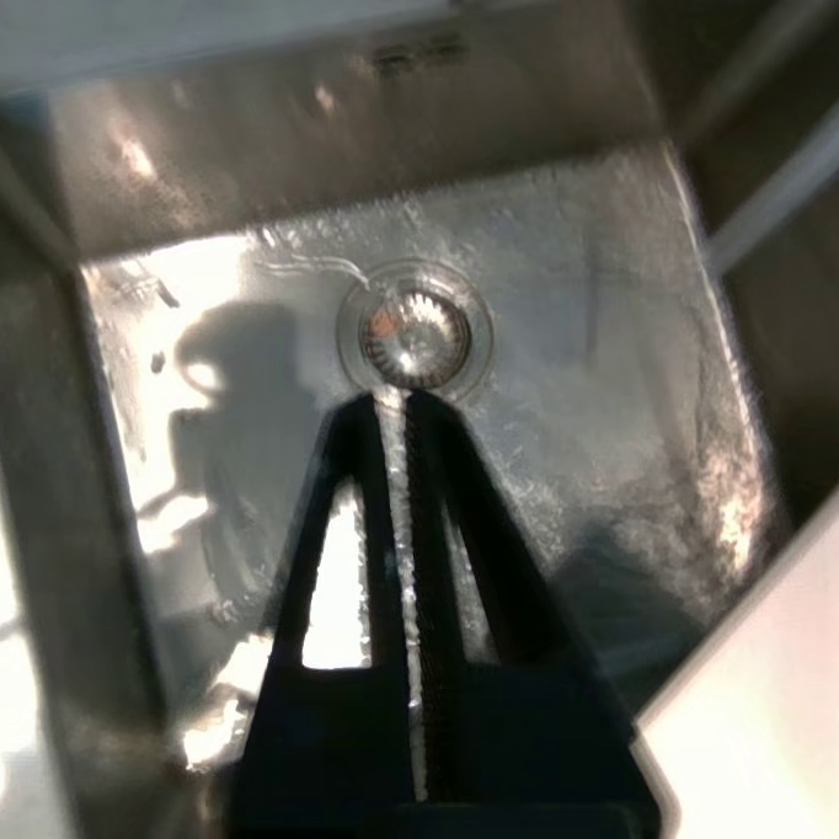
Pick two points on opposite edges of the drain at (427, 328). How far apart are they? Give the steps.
Actual size: about 11.9 cm
Endpoints: (339, 319), (490, 335)
Size in pixels = sqrt((490 - 339)^2 + (335 - 319)^2) = 152 px
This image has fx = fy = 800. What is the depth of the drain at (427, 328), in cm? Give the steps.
Depth = focal length * actual size / size in pixels = 800 * 11.9 / 152 = 62.6 cm
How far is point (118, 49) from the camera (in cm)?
42.0
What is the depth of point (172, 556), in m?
0.585
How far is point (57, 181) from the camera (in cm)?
49.0
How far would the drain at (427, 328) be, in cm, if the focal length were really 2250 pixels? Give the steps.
Depth = focal length * actual size / size in pixels = 2250 * 11.9 / 152 = 176.2 cm
